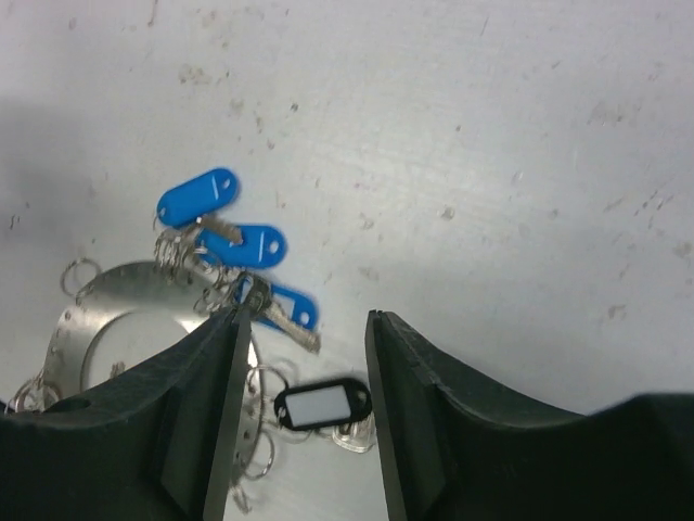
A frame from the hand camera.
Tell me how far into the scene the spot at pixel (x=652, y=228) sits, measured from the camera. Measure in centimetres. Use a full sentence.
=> Relative to the camera, the spot at pixel (x=652, y=228) sits at a depth of 19.4 centimetres.
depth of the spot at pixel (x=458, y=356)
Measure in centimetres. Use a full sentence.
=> In camera coordinates, the spot at pixel (x=458, y=356) has a depth of 21.1 centimetres.
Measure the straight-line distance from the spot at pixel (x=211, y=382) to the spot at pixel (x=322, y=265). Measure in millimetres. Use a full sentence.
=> Between the spot at pixel (x=211, y=382) and the spot at pixel (x=322, y=265), the distance is 132 millimetres.
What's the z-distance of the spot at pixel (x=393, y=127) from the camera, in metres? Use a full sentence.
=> The camera sees the spot at pixel (x=393, y=127) at a depth of 0.224 metres.
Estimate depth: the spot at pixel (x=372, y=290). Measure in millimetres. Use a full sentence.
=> From where the picture was taken, the spot at pixel (x=372, y=290) is about 222 millimetres away.
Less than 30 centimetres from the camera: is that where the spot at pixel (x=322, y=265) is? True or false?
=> True
